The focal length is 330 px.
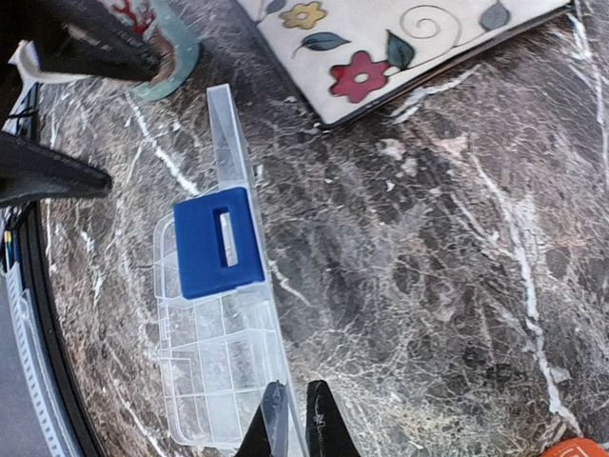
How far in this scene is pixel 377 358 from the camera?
0.16 metres

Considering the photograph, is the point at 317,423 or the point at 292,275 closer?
the point at 317,423

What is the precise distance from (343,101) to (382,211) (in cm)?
6.6

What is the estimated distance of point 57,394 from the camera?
9.74 inches

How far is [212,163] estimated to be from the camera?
8.61 inches

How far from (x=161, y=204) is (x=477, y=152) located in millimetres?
214

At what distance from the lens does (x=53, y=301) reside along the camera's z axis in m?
0.27

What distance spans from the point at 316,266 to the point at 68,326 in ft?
0.84

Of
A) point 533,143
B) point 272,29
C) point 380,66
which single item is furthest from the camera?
point 272,29

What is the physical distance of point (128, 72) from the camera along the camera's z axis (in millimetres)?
115

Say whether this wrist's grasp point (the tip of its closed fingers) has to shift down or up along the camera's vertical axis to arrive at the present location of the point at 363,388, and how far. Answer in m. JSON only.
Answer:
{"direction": "down", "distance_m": 0.032}

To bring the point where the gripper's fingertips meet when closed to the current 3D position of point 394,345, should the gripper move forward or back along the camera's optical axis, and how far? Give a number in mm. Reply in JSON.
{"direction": "forward", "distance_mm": 61}

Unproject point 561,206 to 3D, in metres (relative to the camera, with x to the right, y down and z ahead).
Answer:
(0.142, -0.012, 0.133)

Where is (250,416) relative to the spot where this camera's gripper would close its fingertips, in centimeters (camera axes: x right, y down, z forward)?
(-2.7, 6.1, 8.1)

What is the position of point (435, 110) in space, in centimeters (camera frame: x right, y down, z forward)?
(8.1, -6.9, 16.9)

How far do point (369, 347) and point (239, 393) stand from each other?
8.5 cm

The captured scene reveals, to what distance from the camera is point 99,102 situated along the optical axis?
0.994 feet

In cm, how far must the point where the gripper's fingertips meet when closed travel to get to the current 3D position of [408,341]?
8.2

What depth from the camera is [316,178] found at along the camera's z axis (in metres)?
0.19

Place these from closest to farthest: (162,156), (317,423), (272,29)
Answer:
(317,423) → (272,29) → (162,156)

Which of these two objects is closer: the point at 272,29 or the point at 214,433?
the point at 214,433

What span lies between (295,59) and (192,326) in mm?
185

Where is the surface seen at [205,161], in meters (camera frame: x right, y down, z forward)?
(-0.064, -0.048, 0.222)

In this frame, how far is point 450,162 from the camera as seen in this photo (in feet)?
0.53

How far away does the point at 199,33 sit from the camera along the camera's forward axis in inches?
10.25

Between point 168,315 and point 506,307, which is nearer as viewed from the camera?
point 506,307

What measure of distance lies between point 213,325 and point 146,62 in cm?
15.3
